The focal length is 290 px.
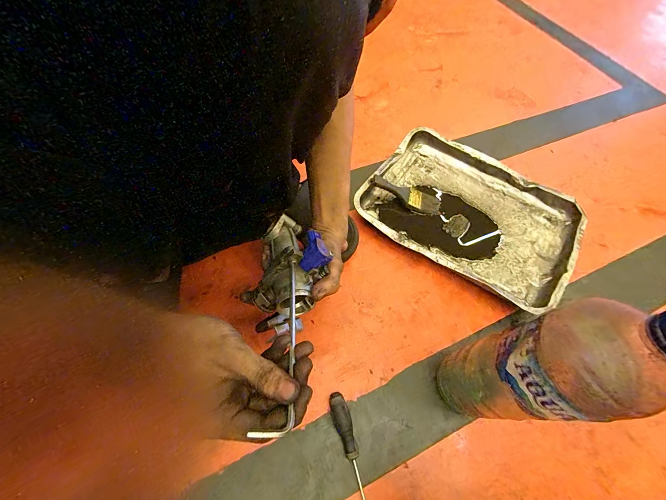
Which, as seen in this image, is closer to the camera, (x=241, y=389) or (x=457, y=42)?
(x=241, y=389)

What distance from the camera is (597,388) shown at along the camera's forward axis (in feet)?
0.65

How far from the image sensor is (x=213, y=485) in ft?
1.20

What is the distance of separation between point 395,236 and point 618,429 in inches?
16.90

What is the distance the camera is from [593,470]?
396 mm

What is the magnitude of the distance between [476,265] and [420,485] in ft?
1.18

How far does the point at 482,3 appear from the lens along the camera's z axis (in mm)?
1082

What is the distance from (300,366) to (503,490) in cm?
36.4

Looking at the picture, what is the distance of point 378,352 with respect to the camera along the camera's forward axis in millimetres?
456

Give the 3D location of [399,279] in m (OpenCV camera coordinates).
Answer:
(0.119, 0.054, 0.518)

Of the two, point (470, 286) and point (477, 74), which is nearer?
point (470, 286)

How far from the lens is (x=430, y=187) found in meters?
0.63

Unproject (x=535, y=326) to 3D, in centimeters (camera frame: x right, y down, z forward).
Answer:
(17.5, 6.6, 25.1)

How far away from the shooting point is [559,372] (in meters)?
0.22

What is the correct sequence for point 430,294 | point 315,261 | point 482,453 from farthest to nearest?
point 430,294
point 482,453
point 315,261

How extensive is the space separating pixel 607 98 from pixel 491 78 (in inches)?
15.03

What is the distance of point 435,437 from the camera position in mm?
396

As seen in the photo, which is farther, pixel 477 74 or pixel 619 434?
pixel 477 74

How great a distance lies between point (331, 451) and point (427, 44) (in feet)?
3.67

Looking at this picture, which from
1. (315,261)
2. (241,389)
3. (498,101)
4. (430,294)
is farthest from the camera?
(498,101)

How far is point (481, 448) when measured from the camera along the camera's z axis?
40.1 cm

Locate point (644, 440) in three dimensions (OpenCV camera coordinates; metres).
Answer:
(0.442, 0.271, 0.416)

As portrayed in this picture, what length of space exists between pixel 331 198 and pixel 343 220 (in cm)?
3.3
